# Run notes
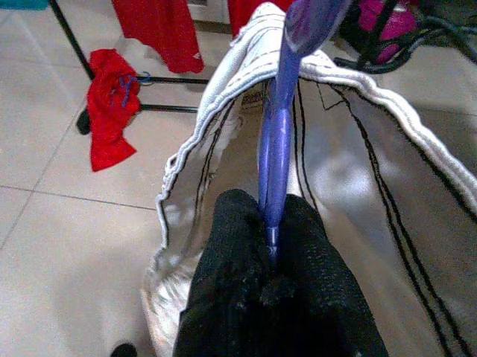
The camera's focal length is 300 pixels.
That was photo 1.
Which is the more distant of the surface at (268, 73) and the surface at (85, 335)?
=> the surface at (85, 335)
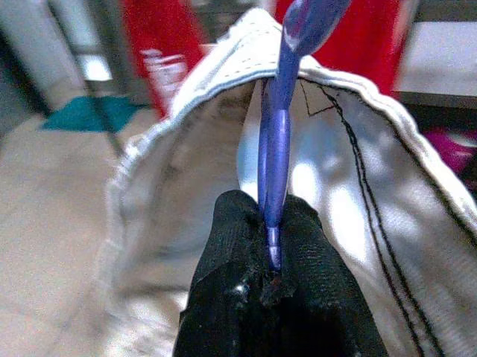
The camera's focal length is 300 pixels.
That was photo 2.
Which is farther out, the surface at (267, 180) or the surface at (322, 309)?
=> the surface at (267, 180)
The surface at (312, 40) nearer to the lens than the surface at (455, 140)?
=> yes
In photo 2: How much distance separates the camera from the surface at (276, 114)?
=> 7.4 cm
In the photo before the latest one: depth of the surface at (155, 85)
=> 106.3 cm
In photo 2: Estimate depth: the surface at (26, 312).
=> 89.2 cm
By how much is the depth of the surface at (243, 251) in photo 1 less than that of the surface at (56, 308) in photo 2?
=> 82.6 cm
